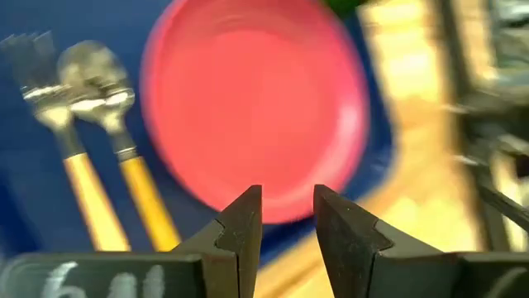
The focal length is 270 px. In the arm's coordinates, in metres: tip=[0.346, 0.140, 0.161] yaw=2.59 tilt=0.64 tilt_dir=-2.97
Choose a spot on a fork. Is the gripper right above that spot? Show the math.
Fork: at (28, 50)
Going straight down, the gripper lands at: (200, 181)
Gap right in the picture ≈ -0.124 m
Gap up in the picture ≈ 0.101 m
Picture right, in the arm's axes = (cos(yaw), sin(yaw)) = (cos(2.59), sin(2.59)) = (-0.852, 0.524)
Picture up, in the arm's axes = (-sin(yaw), cos(yaw)) = (-0.524, -0.852)
Move = gap right × picture right + gap up × picture up = -0.124 × (-0.852, 0.524) + 0.101 × (-0.524, -0.852) = (0.053, -0.151) m
Goal = tip + move = (0.346, 0.140) + (0.053, -0.151) = (0.399, -0.011) m
Distance to move = √(0.053² + (-0.151)²) = 0.160 m
Lined up (within 0.02 m)? 0.160 ≥ 0.02, so no
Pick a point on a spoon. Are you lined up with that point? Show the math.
Spoon: at (92, 71)
Going straight down, the gripper lands at: (200, 181)
Gap right in the picture ≈ -0.084 m
Gap up in the picture ≈ 0.092 m
Picture right, in the arm's axes = (cos(yaw), sin(yaw)) = (cos(2.59), sin(2.59)) = (-0.852, 0.524)
Picture up, in the arm's axes = (-sin(yaw), cos(yaw)) = (-0.524, -0.852)
Move = gap right × picture right + gap up × picture up = -0.084 × (-0.852, 0.524) + 0.092 × (-0.524, -0.852) = (0.023, -0.122) m
Goal = tip + move = (0.346, 0.140) + (0.023, -0.122) = (0.369, 0.018) m
Distance to move = √(0.023² + (-0.122)²) = 0.124 m
Lined up (within 0.02 m)? 0.124 ≥ 0.02, so no
